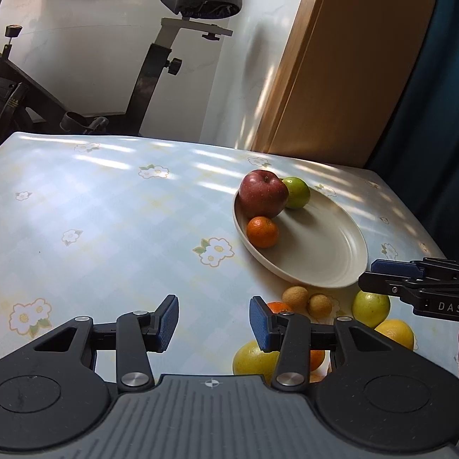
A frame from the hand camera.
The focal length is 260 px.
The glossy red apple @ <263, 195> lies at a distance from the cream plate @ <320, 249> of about 0.113 m.
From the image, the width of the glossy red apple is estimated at 0.060 m.
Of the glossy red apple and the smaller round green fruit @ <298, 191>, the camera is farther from the smaller round green fruit.
